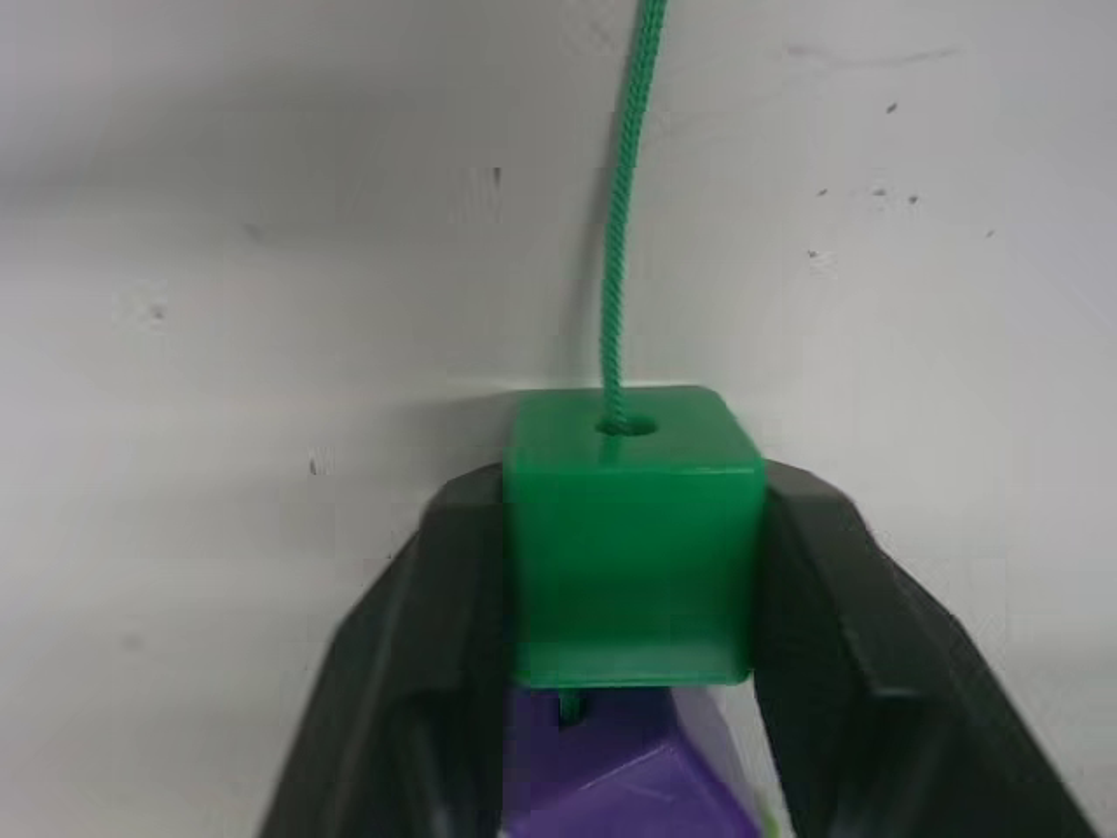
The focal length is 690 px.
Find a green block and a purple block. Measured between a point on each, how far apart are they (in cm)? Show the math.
Green block: at (634, 528), depth ≈ 7.6 cm
Purple block: at (646, 769), depth ≈ 8.6 cm
Difference in the image plane ≈ 3.2 cm
Depth difference = 8.6 - 7.6 = 1.0 cm
Total distance = √(difference in the image plane² + depth difference²) = √(3.2² + 1.0²) = 3.4 cm
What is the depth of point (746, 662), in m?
0.083
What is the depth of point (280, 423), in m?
0.106
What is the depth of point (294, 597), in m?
0.116
